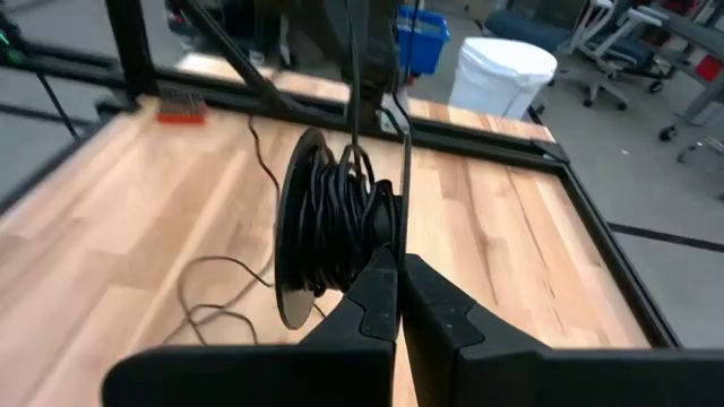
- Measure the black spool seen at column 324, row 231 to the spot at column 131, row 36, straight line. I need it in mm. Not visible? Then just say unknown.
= 571
